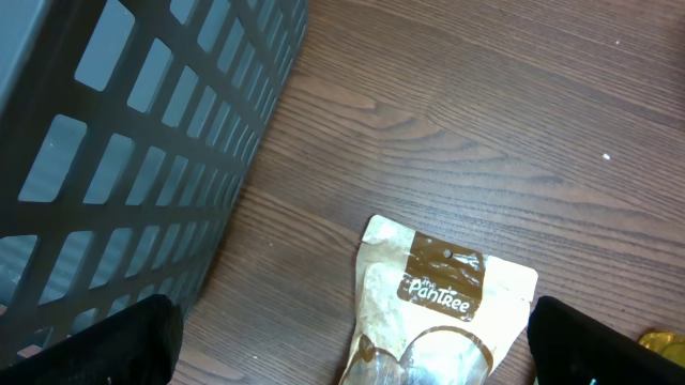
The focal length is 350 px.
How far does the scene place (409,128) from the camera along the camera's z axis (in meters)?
0.330

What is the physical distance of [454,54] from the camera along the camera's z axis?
333 mm

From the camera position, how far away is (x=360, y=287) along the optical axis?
0.994 ft

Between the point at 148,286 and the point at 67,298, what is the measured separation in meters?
0.066

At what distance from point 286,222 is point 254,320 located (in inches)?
3.76

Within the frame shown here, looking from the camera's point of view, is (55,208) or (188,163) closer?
(55,208)

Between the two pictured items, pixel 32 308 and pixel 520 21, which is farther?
pixel 520 21

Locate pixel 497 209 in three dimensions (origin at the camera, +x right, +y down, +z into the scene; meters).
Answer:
(0.142, 0.014, 0.320)

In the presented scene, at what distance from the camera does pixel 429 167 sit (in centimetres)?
32.6

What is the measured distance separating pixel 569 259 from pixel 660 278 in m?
0.080

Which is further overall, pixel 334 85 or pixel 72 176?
pixel 334 85

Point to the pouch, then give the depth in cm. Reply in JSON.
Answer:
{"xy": [443, 310], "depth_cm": 30.1}

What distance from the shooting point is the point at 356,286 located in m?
0.309

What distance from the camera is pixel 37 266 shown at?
11.3cm

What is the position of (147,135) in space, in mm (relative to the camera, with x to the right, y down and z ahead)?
(-82, -24, 144)

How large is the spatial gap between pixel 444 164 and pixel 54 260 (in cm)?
28.8

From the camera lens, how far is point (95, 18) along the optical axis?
0.097m

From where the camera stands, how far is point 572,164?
319 millimetres
